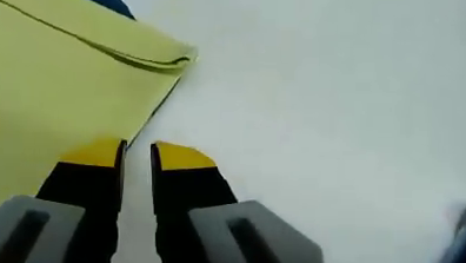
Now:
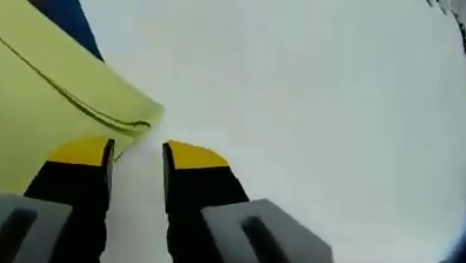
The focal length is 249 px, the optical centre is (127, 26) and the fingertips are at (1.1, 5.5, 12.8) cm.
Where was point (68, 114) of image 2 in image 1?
[115, 70]
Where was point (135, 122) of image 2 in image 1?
[176, 59]
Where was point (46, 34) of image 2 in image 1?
[86, 11]
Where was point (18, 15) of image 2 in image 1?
[59, 0]
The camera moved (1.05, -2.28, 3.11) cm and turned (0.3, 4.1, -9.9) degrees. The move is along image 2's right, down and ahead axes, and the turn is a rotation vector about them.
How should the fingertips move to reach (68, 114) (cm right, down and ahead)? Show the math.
Same point in image 1: (115, 70)
Lens distortion: too large to triangulate
Depth by eye ≈ 13.9 cm
Right of the camera ≈ -3.5 cm
Down from the camera ≈ 5.3 cm
Offset = (right, down, depth) - fingertips = (-3.5, 5.3, 13.9) - (1.1, 5.5, 12.8) = (-4.6, -0.2, 1.1) cm
Is that point where the fingertips would close? maybe
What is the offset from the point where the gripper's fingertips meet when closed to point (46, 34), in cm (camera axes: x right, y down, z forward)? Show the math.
Same point in image 1: (86, 11)
Lens distortion: small
With the camera's turn undone = (86, 11) rotated by (-0.3, -4.1, 9.9) degrees = (71, 4)
Parallax in y = 4 - 34 = -30 px
Pixels from centre = 4 - 26 = -22 px
Depth = (focal length × move down - pixels from centre × move ahead) / parallax = (249 × (-2.28) - (-22) × 3.11) / (-30) = (-567.72 - (-68.42)) / (-30) = -499.3 / (-30) = 16.6 cm
Right of the camera ≈ -5.7 cm
Down from the camera ≈ 0.6 cm
Offset = (right, down, depth) - fingertips = (-5.7, 0.6, 16.6) - (1.1, 5.5, 12.8) = (-6.8, -4.9, 3.8) cm
Is that point where the fingertips would close? no
